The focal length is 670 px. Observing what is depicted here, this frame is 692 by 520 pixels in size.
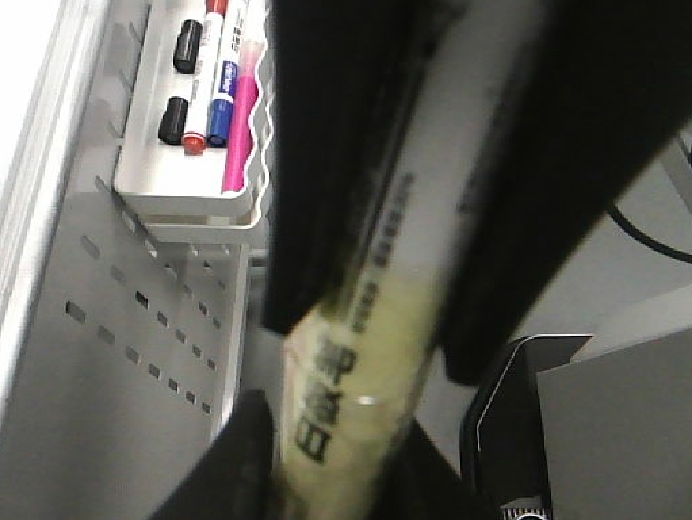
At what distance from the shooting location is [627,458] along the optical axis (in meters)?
0.67

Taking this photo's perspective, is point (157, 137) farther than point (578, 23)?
Yes

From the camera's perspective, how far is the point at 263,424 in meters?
0.10

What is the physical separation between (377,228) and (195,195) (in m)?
0.35

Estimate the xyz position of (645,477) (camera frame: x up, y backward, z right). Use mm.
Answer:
(-201, -638, 277)

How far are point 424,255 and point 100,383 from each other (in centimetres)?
36.4

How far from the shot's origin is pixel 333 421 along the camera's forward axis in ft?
0.30

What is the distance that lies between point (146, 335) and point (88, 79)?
0.24m

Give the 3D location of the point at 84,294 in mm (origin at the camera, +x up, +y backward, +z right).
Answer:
(-20, -376, -148)

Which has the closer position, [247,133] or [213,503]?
[213,503]

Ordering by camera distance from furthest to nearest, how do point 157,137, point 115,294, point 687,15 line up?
1. point 157,137
2. point 115,294
3. point 687,15

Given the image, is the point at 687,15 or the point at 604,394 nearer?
the point at 687,15

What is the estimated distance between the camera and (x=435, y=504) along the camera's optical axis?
8.0cm

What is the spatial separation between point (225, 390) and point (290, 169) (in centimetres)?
63.6

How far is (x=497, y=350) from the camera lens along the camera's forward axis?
0.09 meters

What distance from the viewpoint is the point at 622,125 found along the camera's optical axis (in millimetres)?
71

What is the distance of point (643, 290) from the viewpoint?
113.4cm

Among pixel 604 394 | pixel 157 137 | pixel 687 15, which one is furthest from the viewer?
pixel 604 394

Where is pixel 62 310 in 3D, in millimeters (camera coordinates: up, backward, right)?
(-27, -348, -149)

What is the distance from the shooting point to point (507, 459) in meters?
0.90

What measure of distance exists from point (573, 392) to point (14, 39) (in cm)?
69.1

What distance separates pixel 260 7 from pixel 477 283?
46.9cm

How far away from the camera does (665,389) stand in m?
0.63
